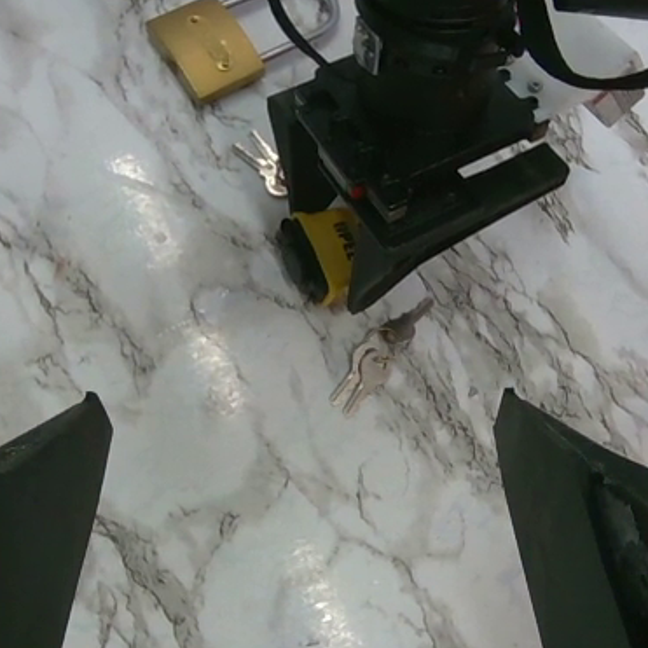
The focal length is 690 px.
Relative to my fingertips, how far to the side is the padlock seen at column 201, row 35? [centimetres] 6.3 cm to the left.
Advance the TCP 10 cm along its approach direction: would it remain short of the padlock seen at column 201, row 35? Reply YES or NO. YES.
